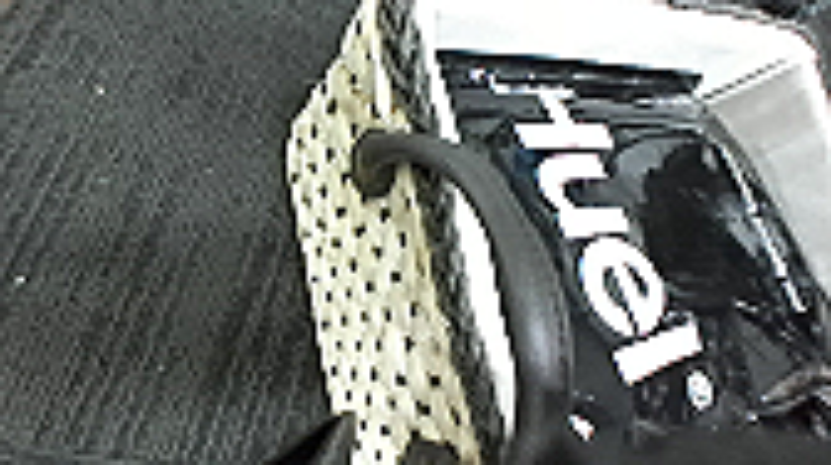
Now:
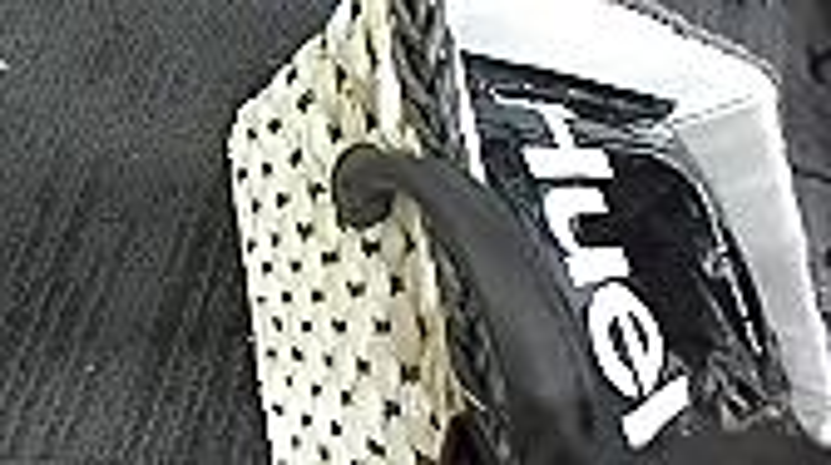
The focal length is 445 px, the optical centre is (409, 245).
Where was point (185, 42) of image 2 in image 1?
[253, 68]
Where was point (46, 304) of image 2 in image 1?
[126, 304]
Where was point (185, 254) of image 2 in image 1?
[249, 261]
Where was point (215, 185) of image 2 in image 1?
[278, 195]
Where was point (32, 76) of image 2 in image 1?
[122, 99]
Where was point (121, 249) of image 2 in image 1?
[192, 256]
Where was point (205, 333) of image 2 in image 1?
[265, 339]
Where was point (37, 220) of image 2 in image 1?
[120, 227]
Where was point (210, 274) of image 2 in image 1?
[271, 281]
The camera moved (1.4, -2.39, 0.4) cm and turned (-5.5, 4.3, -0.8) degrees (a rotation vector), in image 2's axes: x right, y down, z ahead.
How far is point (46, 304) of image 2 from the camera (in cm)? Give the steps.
Same point in image 1: (126, 304)
Lens distortion: small
Corrected for the turn = (126, 304) rotated by (5.5, -4.3, 0.8) degrees = (79, 259)
Shift in y = 259 - 304 = -45 px
Pixels from centre = 259 - 245 = 14 px
Depth = (focal length * move down - pixels from centre * move ahead) / shift = (445 * (-2.39) - 14 * 0.4) / (-45) = (-1063.55 - 5.6) / (-45) = -1069.15 / (-45) = 23.8 cm
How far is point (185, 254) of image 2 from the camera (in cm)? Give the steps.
Same point in image 1: (249, 261)
Lens distortion: small
Corrected for the turn = (249, 261) rotated by (5.5, -4.3, 0.8) degrees = (210, 216)
Shift in y = 216 - 254 = -38 px
Pixels from centre = 216 - 245 = -29 px
Depth = (focal length * move down - pixels from centre * move ahead) / shift = (445 * (-2.39) - (-29) * 0.4) / (-38) = (-1063.55 - (-11.6)) / (-38) = -1051.95 / (-38) = 27.7 cm
